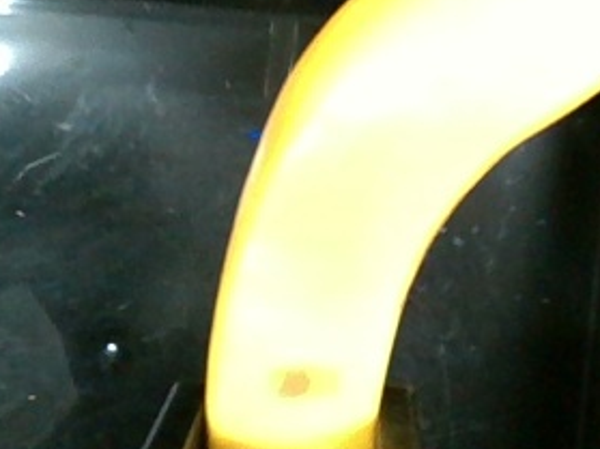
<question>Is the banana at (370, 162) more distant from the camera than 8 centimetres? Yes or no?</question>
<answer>Yes.</answer>
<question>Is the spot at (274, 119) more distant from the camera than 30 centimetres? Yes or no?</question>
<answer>No.</answer>
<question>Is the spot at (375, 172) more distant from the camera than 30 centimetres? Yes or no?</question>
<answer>No.</answer>
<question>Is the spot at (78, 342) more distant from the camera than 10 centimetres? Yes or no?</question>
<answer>Yes.</answer>
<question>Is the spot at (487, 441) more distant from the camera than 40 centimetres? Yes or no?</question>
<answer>No.</answer>
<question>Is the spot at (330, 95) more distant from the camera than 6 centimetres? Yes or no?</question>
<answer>Yes.</answer>
